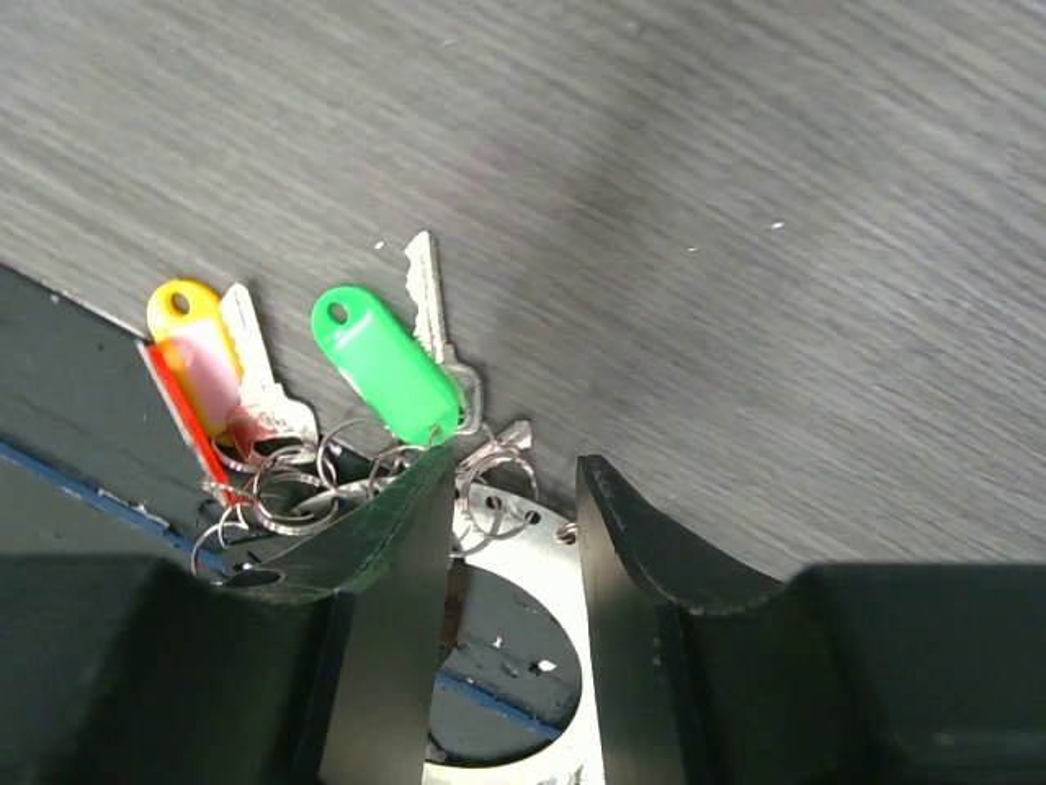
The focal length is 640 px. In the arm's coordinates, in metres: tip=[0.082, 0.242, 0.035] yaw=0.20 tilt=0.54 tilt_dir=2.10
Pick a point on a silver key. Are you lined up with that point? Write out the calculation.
Silver key: pixel (422, 277)
Going straight down, the gripper lands at: (530, 431)
Error right in the picture ~ -0.027 m
Error up in the picture ~ 0.040 m
Picture right, in the arm's axes = (cos(yaw), sin(yaw)) = (cos(0.20), sin(0.20)) = (0.980, 0.199)
Picture up, in the arm's axes = (-sin(yaw), cos(yaw)) = (-0.199, 0.980)
Move = error right * picture right + error up * picture up = -0.027 * (0.980, 0.199) + 0.040 * (-0.199, 0.980) = (-0.034, 0.034) m
Target = tip + move = (0.082, 0.242) + (-0.034, 0.034) = (0.048, 0.276) m
Length of the move = sqrt((-0.034)**2 + 0.034**2) = 0.048 m
Lined up (within 0.02 m)? 0.048 >= 0.02, so no
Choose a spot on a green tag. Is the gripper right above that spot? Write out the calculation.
Green tag: pixel (357, 334)
Going straight down, the gripper lands at: (530, 431)
Error right in the picture ~ -0.044 m
Error up in the picture ~ 0.025 m
Picture right, in the arm's axes = (cos(yaw), sin(yaw)) = (cos(0.20), sin(0.20)) = (0.980, 0.199)
Picture up, in the arm's axes = (-sin(yaw), cos(yaw)) = (-0.199, 0.980)
Move = error right * picture right + error up * picture up = -0.044 * (0.980, 0.199) + 0.025 * (-0.199, 0.980) = (-0.048, 0.016) m
Target = tip + move = (0.082, 0.242) + (-0.048, 0.016) = (0.034, 0.258) m
Length of the move = sqrt((-0.048)**2 + 0.016**2) = 0.051 m
Lined up (within 0.02 m)? 0.051 >= 0.02, so no
